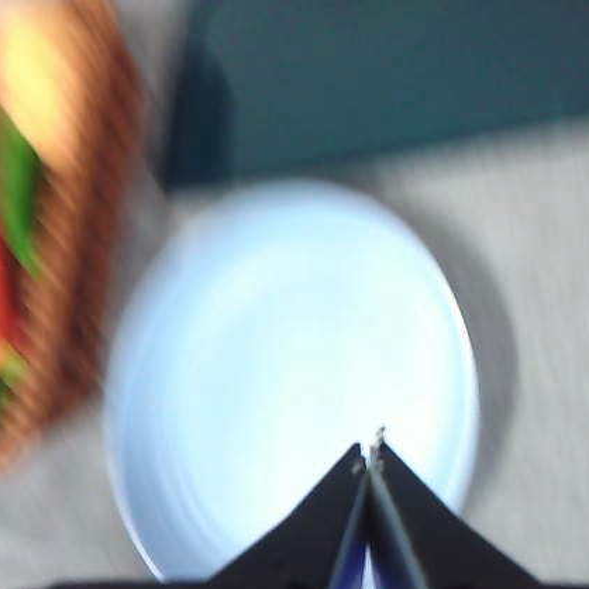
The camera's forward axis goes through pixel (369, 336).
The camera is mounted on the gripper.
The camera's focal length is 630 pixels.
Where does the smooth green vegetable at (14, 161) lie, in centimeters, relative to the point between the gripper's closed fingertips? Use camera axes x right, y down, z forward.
[-21.6, -13.6, 26.4]
